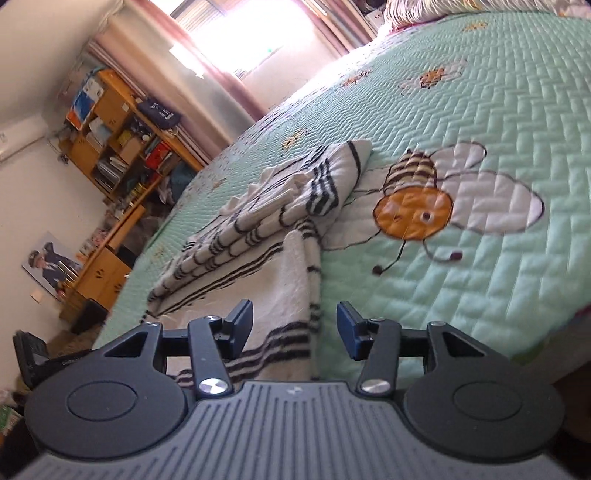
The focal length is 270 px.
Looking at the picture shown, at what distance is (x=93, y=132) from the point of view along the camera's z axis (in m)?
1.97

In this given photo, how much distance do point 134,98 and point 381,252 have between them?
8.890 ft

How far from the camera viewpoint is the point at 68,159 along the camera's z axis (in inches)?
80.67

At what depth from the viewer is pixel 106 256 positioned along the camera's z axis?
1548 mm

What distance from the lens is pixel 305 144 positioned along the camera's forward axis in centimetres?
54.6

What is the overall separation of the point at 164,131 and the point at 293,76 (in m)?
1.28

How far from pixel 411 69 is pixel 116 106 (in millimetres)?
2502

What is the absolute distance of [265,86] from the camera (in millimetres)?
2281

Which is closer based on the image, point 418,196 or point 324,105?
point 418,196

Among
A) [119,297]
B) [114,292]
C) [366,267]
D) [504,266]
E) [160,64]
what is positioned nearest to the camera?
[504,266]

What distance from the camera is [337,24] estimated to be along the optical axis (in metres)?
1.85

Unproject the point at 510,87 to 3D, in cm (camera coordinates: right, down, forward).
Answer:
(24.3, -17.4, 20.5)

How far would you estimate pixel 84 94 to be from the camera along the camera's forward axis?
172.9 cm

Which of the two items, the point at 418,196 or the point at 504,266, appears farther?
the point at 418,196

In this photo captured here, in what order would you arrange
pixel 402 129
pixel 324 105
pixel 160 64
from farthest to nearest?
1. pixel 160 64
2. pixel 324 105
3. pixel 402 129

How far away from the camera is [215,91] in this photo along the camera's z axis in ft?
7.15

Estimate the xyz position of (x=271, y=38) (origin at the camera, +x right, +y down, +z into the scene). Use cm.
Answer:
(-28.3, -221.6, 243.6)

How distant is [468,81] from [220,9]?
3353mm

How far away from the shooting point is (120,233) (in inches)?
68.61

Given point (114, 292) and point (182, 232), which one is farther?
point (114, 292)

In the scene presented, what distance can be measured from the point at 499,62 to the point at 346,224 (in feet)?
1.14

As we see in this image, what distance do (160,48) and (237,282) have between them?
8.976ft

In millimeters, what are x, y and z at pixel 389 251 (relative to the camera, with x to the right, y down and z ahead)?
(67, 8, 194)
